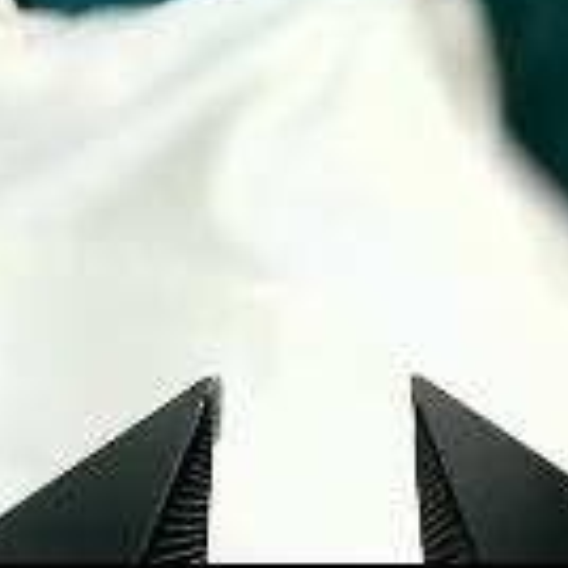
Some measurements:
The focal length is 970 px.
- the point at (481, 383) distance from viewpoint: 273 mm
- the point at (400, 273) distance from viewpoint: 279 mm
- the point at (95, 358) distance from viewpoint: 310 mm
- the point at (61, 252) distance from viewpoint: 312 mm
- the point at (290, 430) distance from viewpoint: 294 mm
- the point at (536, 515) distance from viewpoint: 119 mm
